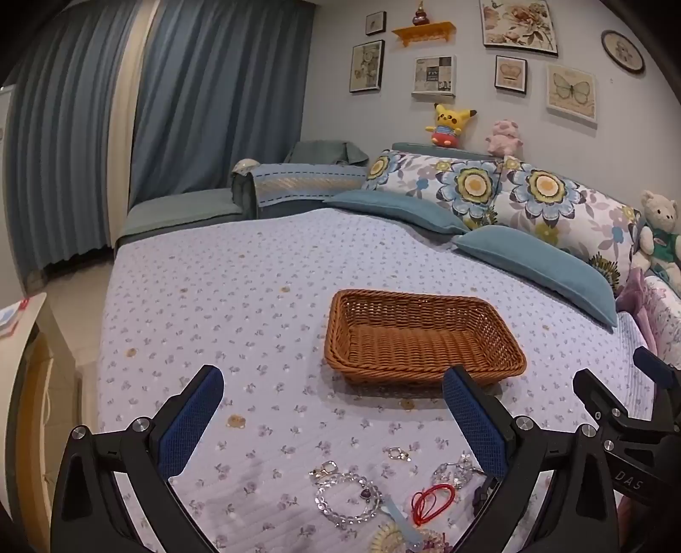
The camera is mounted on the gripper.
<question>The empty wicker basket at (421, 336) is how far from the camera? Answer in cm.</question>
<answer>42.8 centimeters.</answer>
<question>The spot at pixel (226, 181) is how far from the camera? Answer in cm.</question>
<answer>204.5 centimeters.</answer>
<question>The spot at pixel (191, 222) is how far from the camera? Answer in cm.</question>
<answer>113.1 centimeters.</answer>
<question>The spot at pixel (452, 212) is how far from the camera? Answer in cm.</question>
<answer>93.5 centimeters.</answer>
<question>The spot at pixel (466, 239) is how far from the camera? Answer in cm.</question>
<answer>80.4 centimeters.</answer>
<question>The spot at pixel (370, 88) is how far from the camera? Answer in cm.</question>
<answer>147.1 centimeters.</answer>
